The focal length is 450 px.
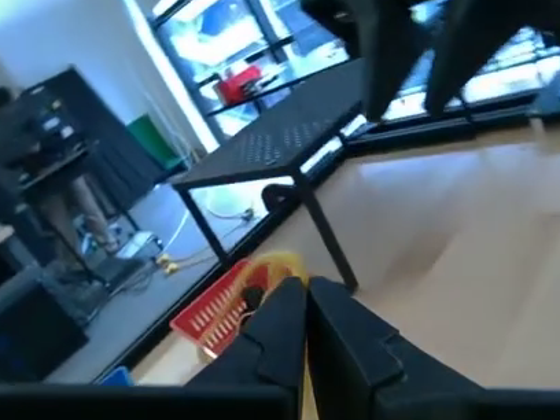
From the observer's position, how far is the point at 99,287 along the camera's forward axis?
10.950ft

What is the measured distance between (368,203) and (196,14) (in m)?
4.26

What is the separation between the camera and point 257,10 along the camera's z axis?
403.3cm

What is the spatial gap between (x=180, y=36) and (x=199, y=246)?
8.148 feet

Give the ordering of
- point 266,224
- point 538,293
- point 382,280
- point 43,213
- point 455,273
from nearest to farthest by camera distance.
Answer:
point 538,293, point 455,273, point 382,280, point 266,224, point 43,213

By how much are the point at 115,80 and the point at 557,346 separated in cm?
472.2

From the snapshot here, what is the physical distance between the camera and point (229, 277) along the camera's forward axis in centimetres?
49.4

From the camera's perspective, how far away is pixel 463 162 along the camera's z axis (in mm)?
580

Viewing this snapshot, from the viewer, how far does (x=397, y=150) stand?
0.72 m

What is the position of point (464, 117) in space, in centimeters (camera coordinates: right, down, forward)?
(26.4, -13.3, 65.0)

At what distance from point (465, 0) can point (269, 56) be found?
167.04 inches

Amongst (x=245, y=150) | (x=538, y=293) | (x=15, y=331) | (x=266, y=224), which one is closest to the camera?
(x=538, y=293)

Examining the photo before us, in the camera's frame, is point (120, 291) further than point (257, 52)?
No

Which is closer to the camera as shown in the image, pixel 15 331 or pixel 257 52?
pixel 15 331

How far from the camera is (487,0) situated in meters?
0.20

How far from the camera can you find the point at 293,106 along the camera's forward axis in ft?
2.00

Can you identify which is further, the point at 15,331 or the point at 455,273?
the point at 15,331

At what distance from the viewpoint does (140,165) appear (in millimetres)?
4541

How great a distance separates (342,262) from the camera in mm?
440

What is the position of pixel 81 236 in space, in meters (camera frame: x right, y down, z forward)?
(-1.519, 0.205, 3.325)

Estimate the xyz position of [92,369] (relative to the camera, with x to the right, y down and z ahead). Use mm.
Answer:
(-1026, 875, 2358)

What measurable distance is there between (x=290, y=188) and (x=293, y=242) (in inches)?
5.05

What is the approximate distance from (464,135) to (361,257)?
0.27 metres
